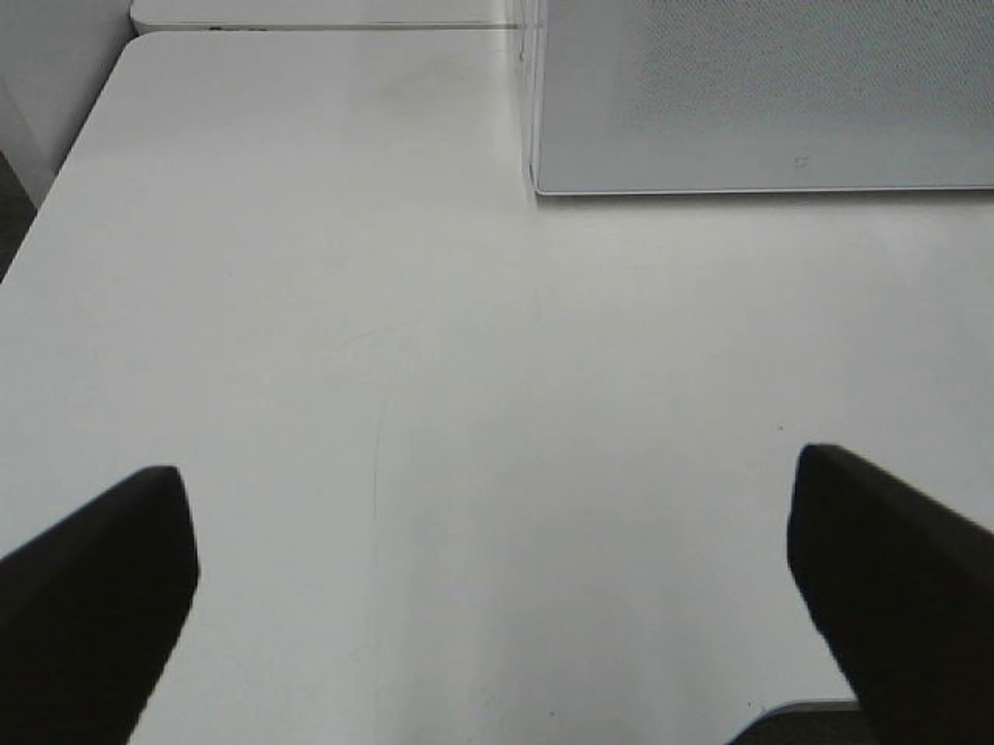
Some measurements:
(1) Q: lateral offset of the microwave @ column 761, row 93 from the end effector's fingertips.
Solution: I need to move sideways to line up with the microwave @ column 761, row 93, and the move is 0.172 meters to the right.
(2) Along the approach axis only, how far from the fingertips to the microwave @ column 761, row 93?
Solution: The approach depth from the fingertips to the microwave @ column 761, row 93 is about 0.397 meters.
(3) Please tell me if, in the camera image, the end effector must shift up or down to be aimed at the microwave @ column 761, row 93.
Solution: Judging by the wrist camera, the tool tip reaches alignment with the microwave @ column 761, row 93 by moving up.
